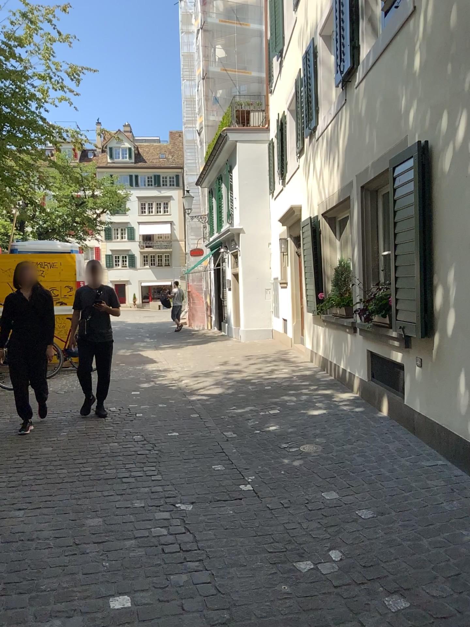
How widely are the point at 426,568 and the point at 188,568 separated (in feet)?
3.73

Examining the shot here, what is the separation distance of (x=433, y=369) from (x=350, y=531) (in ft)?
5.83

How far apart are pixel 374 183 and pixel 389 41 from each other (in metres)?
1.26

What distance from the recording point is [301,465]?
399 centimetres

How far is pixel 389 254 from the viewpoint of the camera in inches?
184

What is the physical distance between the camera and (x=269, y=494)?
3.47 meters

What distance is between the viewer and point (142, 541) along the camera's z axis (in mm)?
2811

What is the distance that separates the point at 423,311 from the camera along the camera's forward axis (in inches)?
165

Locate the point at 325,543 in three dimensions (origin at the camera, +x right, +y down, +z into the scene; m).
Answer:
(0.48, 1.23, 2.77)

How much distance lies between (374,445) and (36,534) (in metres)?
2.65

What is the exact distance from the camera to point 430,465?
3.76 metres

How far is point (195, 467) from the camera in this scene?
404 cm

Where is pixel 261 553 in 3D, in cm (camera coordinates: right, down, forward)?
(13, 125, 269)

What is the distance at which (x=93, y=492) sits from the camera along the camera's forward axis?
3531 mm

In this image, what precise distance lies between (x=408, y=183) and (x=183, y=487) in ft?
9.59

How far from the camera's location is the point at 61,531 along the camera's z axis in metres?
2.93

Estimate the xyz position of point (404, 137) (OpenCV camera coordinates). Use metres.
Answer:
(1.41, -1.46, 4.37)
